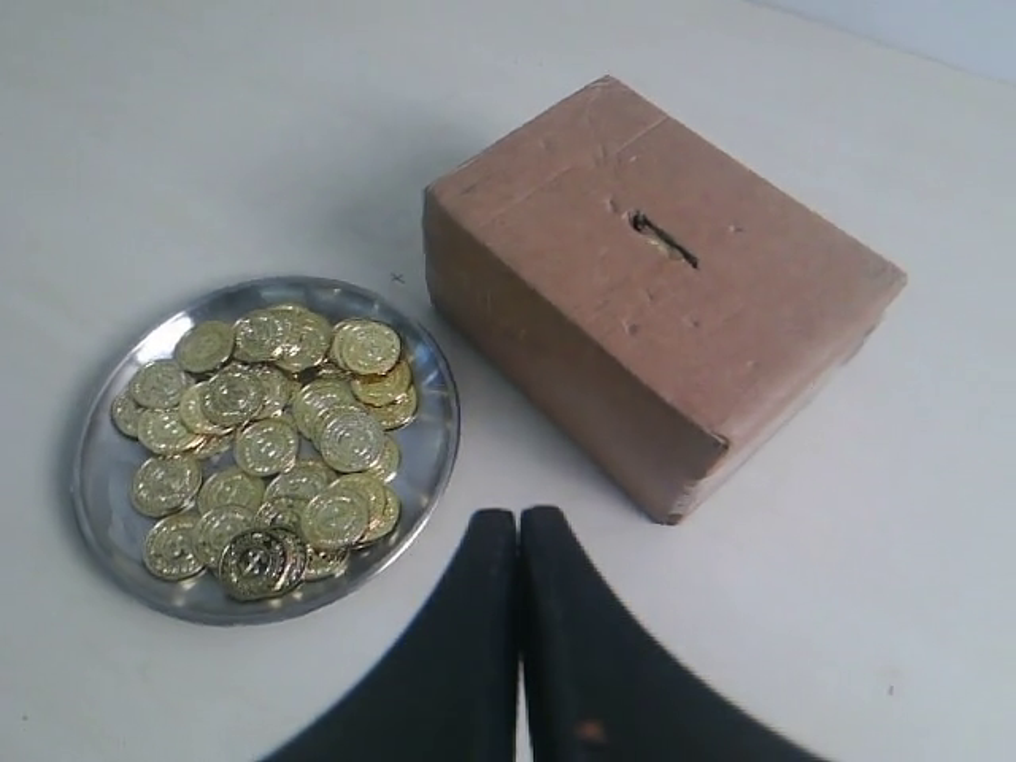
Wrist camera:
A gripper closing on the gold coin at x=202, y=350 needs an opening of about 3.2 cm.
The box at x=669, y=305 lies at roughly 34.9 cm from the camera.
